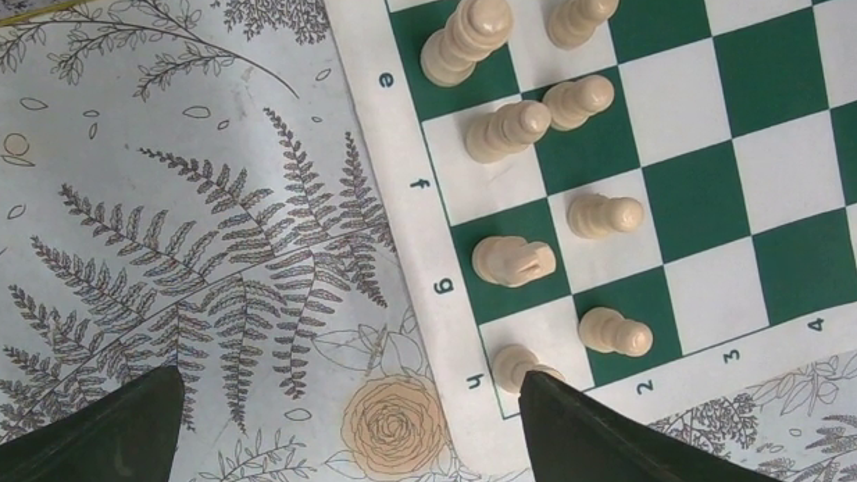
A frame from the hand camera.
**Question:** Estimate the straight-line distance from the gripper tips to the board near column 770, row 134. Use metres.
**Answer:** The board is located 0.187 meters from the end effector's fingertips.

